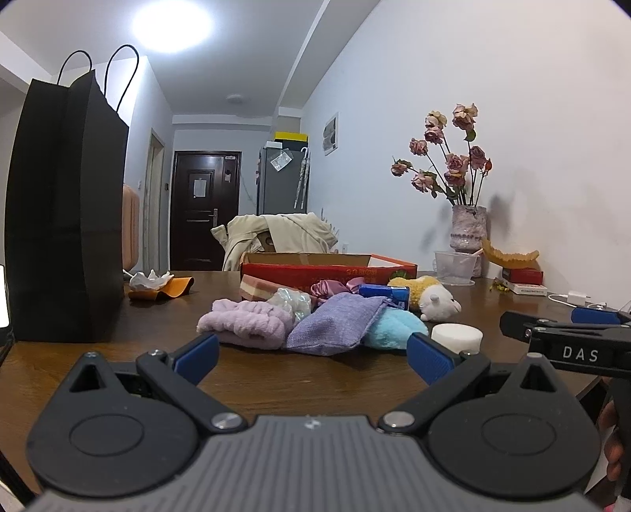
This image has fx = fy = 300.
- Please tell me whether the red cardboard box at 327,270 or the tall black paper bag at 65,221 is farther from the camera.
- The red cardboard box, I'd say.
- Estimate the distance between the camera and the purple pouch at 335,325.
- Depth: 29.4 cm.
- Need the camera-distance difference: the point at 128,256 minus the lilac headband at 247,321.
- By about 32.8 cm.
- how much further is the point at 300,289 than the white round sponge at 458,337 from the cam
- I'd say 22.6 cm.
